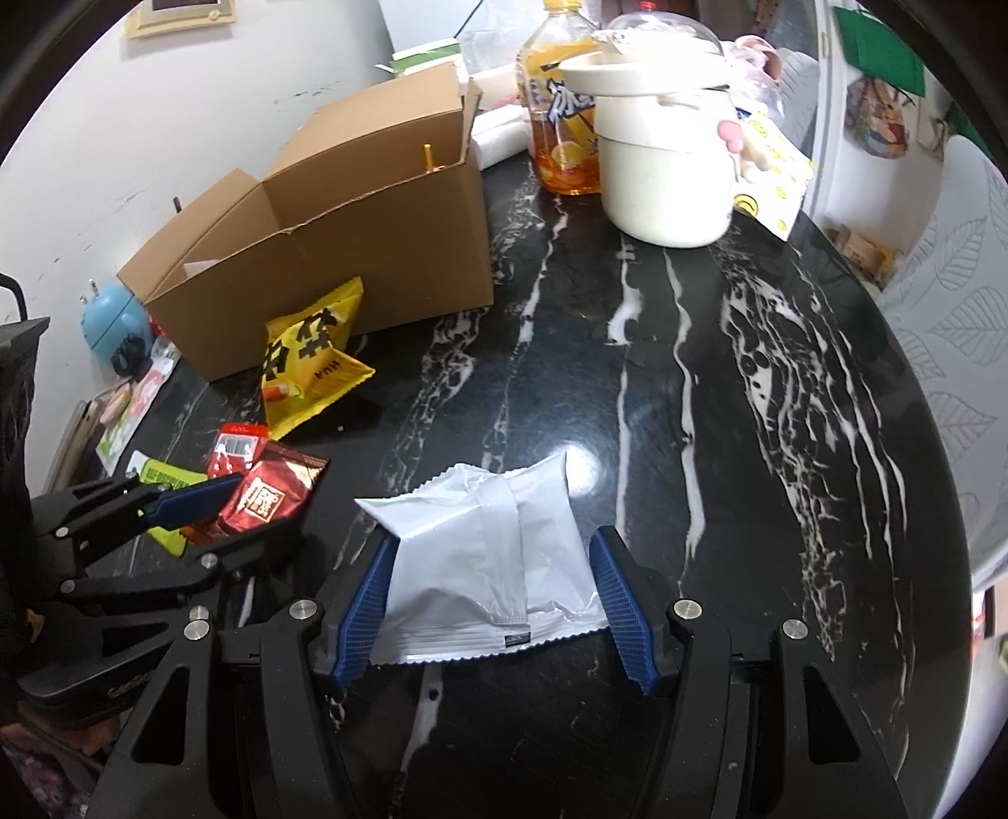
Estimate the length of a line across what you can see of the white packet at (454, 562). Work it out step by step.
Real size ≈ 3.5 cm
Opposite edges: (393, 569), (521, 556)
Size in pixels = √((521 - 393)² + (569 - 556)²) = 129 px
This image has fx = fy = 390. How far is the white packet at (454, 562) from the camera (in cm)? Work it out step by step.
Depth = focal length · real size / size in pixels = 390 · 3.5 / 129 = 10.6 cm
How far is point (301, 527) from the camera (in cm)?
15.8
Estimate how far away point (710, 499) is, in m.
0.132
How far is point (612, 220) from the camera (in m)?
0.238
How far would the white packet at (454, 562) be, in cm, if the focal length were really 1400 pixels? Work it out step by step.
Depth = focal length · real size / size in pixels = 1400 · 3.5 / 129 = 38.0 cm
